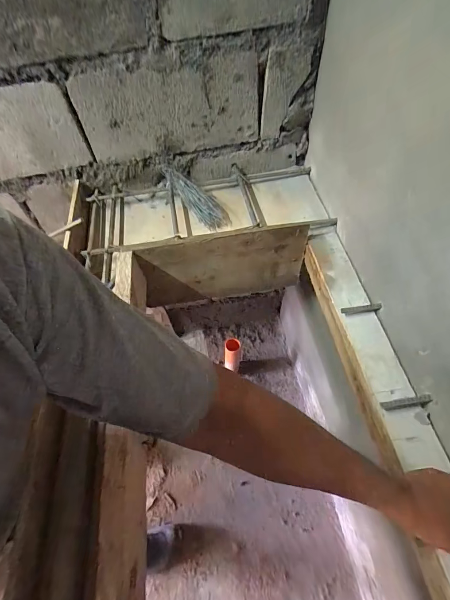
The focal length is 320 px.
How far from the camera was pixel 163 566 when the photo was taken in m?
1.016

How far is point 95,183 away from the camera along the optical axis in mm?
829

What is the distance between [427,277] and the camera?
506mm

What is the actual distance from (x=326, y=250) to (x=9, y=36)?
731 millimetres

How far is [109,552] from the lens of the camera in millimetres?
384

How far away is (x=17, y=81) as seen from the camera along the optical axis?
0.640m

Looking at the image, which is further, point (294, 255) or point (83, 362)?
point (294, 255)

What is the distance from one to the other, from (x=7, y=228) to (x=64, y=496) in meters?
0.412

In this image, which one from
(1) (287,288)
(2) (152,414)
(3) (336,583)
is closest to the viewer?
(2) (152,414)

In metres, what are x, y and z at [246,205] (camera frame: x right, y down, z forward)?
(0.054, -0.232, 0.796)

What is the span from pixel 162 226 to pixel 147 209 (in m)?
0.061

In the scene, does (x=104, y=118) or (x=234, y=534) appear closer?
(x=104, y=118)

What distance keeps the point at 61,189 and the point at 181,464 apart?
0.975 metres

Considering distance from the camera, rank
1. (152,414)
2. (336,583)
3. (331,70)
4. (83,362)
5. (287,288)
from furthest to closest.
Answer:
(287,288)
(336,583)
(331,70)
(152,414)
(83,362)

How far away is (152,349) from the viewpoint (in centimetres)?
26.5

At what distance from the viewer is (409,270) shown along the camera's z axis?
0.539 m

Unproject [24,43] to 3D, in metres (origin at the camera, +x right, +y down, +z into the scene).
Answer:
(-0.365, -0.466, 0.591)

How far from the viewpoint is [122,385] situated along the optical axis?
0.803 feet

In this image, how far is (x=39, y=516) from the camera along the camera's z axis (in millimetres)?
432

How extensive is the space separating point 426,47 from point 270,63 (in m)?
0.293

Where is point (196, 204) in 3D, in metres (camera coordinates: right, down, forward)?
(-0.067, -0.226, 0.771)

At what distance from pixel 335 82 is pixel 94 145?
56.6 cm

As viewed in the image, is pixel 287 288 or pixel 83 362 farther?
pixel 287 288
